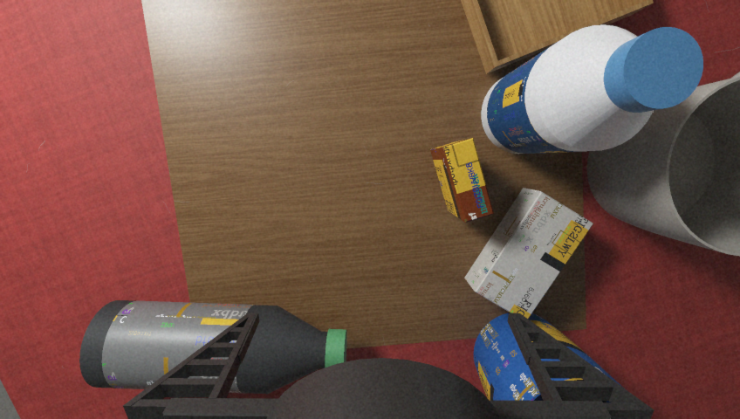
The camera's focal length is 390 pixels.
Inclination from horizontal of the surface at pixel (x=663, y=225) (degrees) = 89°
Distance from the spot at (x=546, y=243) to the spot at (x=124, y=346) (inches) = 11.6 inches
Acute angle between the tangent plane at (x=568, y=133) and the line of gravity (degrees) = 31°
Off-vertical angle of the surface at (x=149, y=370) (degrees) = 84°
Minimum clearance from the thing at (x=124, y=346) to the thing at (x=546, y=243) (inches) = 3.8 inches
